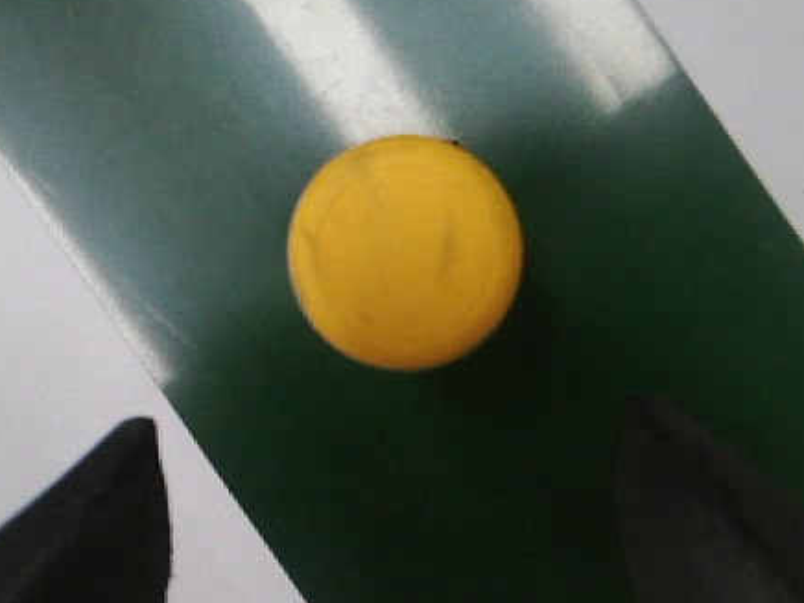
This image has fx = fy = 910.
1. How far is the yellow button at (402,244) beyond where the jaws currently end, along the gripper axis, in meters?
0.023
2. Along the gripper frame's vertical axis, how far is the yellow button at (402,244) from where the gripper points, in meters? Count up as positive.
0.024
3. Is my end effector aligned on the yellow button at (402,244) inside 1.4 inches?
Yes
